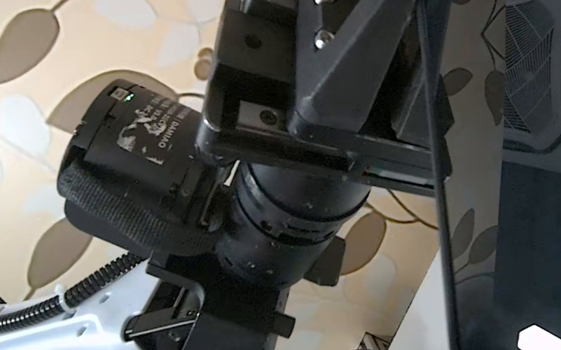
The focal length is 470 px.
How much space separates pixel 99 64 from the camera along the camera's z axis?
2.247ft

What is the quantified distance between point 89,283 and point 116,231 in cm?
8.4

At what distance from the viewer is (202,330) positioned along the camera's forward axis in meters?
0.248

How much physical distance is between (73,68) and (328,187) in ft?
1.936

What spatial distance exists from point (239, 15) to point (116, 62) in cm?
55.8

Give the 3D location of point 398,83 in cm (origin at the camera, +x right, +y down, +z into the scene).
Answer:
(3.9, -2.7, 14.5)

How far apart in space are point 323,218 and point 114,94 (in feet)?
0.369

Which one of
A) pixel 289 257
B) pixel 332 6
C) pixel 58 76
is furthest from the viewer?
pixel 58 76

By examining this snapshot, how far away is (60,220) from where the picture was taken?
0.714 m

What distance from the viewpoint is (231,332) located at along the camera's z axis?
24.6cm

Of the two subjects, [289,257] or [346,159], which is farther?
[289,257]

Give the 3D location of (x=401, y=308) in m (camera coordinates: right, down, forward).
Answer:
(0.202, 0.200, 0.765)

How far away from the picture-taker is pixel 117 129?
0.230 m

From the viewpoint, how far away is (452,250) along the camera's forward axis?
3.54 inches

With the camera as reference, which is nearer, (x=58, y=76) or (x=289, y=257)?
(x=289, y=257)

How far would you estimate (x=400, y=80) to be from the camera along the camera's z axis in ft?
0.474

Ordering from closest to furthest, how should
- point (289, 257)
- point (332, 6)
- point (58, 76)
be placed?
point (332, 6), point (289, 257), point (58, 76)

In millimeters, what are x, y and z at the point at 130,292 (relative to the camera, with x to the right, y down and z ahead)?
(-79, 60, 305)

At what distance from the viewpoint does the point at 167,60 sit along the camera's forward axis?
2.258ft

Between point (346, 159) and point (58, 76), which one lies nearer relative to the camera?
point (346, 159)

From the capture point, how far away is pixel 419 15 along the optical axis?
0.404ft

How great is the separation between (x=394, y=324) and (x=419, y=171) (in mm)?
663

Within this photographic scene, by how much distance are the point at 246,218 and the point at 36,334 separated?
171 millimetres
